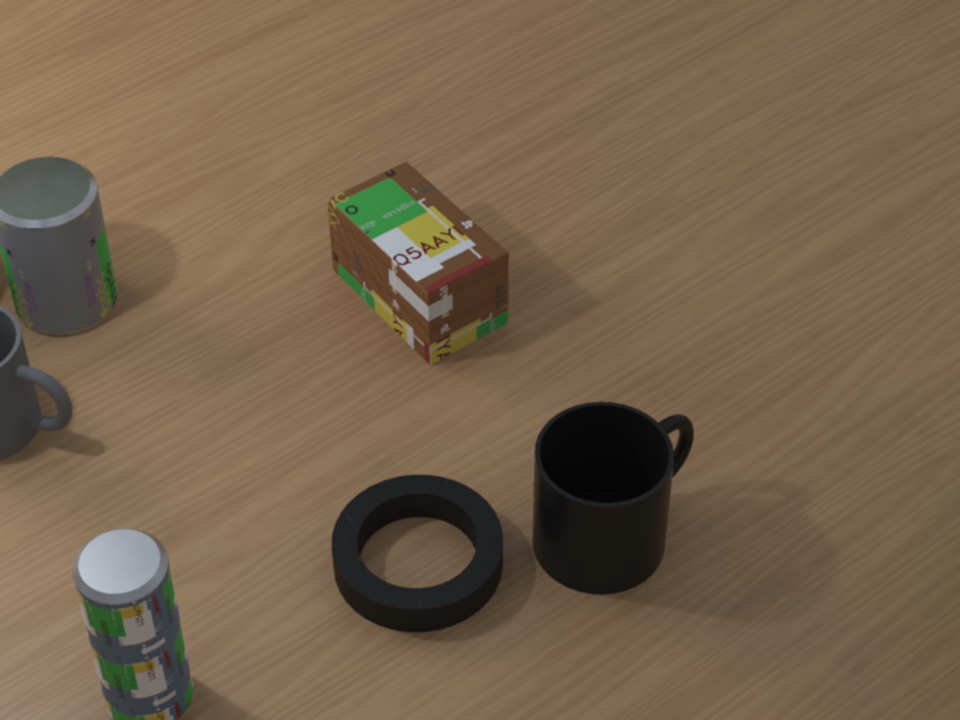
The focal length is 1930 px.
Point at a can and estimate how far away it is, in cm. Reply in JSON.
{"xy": [55, 245], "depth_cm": 131.5}
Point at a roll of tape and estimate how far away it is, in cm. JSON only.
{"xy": [424, 601], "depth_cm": 118.6}
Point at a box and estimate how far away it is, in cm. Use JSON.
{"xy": [419, 262], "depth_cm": 132.8}
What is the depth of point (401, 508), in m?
1.253
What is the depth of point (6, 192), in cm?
132.1
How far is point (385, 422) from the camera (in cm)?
132.1
